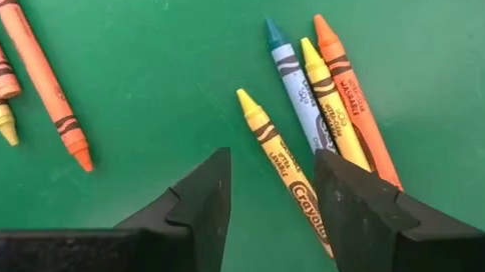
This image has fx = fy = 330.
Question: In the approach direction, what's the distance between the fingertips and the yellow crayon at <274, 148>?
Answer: 2.0 cm

